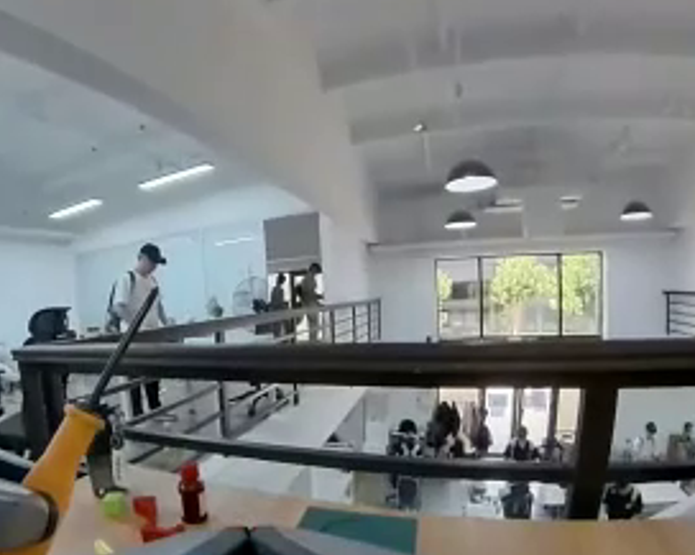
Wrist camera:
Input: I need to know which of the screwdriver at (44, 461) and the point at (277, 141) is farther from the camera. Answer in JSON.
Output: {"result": "point at (277, 141)"}
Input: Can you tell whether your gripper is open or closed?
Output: It's hard to tell, because only parts of the gripper show at the bottom edge of the view.
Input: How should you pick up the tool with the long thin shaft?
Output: Grip it by its handle
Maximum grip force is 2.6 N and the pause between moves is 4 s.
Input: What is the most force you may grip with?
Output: You may grip with at most 2.6 N.
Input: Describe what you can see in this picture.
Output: A screwdriver with an orange handle and some small coloured objects are near a wooden surface by a dark railing, with people in a bright, open two-level workspace beyond.
